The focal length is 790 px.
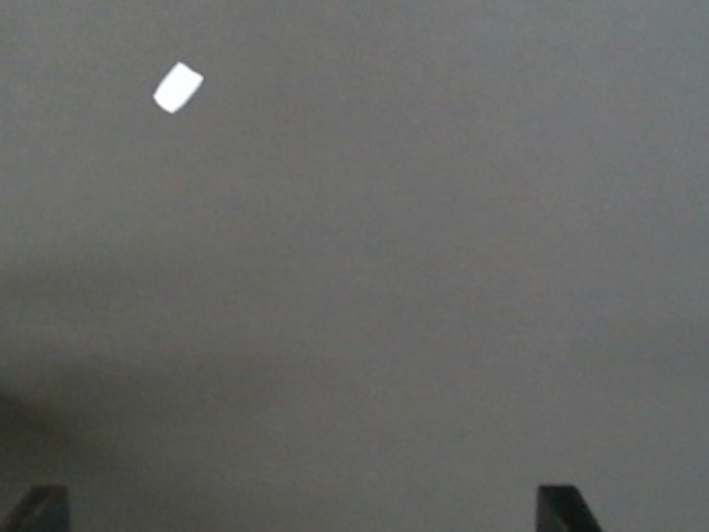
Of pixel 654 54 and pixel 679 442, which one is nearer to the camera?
pixel 654 54

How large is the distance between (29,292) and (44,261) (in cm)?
2.4

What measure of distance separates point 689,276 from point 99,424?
0.412 meters

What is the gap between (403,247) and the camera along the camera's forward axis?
1.702 ft

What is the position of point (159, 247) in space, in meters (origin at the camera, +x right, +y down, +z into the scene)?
(-0.126, -0.012, 0.508)

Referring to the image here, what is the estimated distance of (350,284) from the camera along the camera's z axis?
20.62 inches

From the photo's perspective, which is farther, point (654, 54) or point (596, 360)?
point (596, 360)

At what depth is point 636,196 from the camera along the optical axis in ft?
1.704

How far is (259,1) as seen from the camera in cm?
46.9

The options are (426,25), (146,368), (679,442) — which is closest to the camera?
(426,25)

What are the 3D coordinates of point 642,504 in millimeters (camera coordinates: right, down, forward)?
(210, 174, 586)

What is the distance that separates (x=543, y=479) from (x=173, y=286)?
295 millimetres

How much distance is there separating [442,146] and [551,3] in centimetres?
11.0

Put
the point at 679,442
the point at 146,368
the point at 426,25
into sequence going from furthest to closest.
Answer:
the point at 679,442 → the point at 146,368 → the point at 426,25

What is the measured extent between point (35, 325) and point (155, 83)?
0.179 meters

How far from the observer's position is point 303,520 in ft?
1.875

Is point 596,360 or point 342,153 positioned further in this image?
point 596,360

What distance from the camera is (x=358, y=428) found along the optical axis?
55.3cm

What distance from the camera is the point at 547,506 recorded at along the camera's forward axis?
13.6 centimetres

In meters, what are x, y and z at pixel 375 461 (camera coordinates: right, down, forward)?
(0.014, 0.136, 0.562)

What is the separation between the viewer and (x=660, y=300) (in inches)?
21.32

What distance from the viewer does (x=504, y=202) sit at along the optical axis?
1.688 ft

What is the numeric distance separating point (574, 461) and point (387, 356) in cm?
15.9
